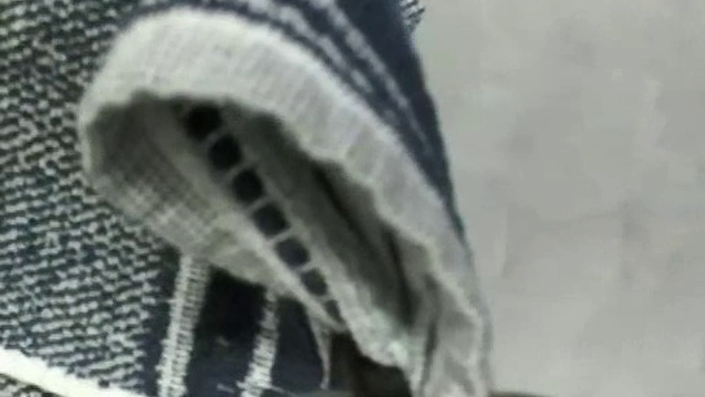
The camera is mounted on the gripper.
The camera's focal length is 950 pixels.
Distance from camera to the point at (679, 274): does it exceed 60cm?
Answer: no
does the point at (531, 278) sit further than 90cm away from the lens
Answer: no
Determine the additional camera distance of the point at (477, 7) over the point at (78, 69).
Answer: 17.2cm
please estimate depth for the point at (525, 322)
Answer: 41.3cm
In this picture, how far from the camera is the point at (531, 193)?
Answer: 39.8cm
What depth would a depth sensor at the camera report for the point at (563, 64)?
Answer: 38.7cm
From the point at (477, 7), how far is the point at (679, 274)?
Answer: 16.3cm
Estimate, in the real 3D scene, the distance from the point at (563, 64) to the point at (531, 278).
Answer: 8.8cm
